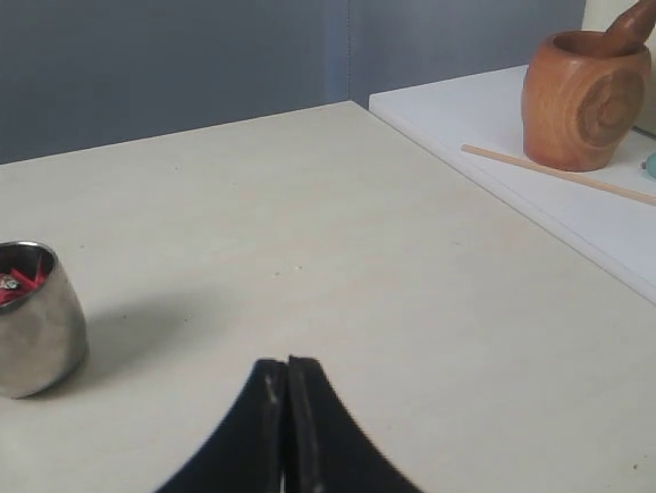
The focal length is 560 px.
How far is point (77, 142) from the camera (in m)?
0.84
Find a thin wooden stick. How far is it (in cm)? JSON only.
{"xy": [560, 174], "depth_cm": 51.1}
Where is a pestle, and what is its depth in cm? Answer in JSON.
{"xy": [627, 28], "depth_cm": 46.4}
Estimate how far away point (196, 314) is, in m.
0.40
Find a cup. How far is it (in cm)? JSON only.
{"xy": [15, 329], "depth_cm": 30.9}
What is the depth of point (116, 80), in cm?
81.9
